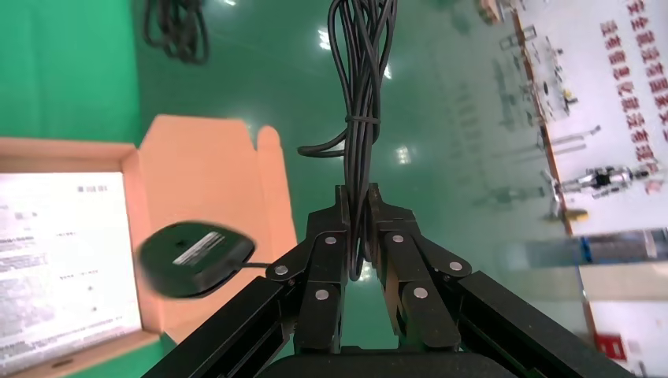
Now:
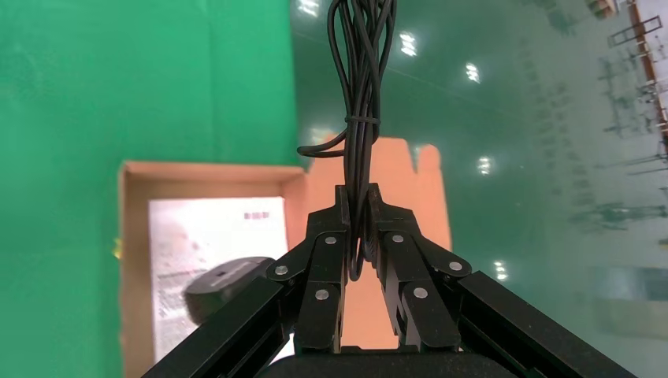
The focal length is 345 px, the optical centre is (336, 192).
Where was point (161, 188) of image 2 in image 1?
out of view
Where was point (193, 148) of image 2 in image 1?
[18, 126]
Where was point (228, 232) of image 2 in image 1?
[60, 204]
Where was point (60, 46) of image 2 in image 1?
out of view
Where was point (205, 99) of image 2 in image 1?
[34, 80]
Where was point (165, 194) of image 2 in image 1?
out of view
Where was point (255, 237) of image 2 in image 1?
[92, 208]
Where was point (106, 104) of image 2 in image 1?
out of view
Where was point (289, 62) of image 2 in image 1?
[136, 50]
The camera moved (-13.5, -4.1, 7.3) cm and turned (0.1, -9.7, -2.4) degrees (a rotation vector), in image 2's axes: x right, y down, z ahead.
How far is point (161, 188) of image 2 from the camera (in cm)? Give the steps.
Same point in image 1: out of view, so can't triangulate
Depth ≈ 34.1 cm
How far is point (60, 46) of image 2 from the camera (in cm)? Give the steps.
Same point in image 1: out of view, so can't triangulate
Depth ≈ 31.6 cm
